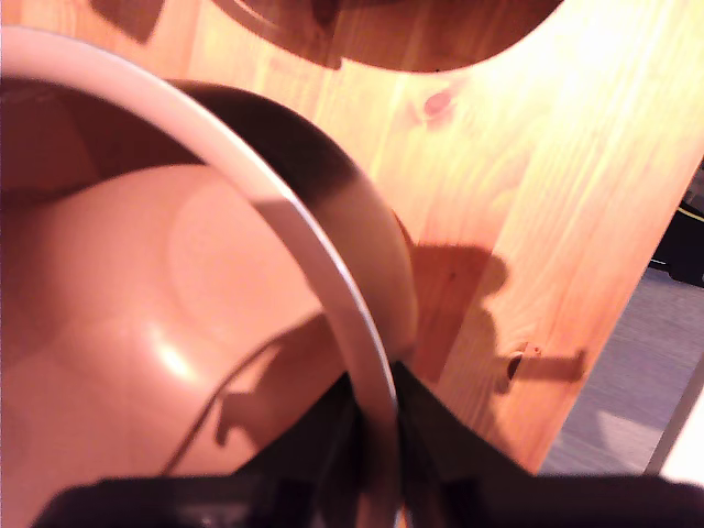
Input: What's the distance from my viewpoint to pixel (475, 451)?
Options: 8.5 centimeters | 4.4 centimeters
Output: 8.5 centimeters
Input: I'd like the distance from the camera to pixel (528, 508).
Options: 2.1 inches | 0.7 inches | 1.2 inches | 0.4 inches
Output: 2.1 inches
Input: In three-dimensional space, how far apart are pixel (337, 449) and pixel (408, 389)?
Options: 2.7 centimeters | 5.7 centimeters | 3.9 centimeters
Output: 2.7 centimeters
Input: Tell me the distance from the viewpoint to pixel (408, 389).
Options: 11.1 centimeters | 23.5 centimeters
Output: 11.1 centimeters
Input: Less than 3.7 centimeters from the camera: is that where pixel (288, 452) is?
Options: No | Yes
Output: No
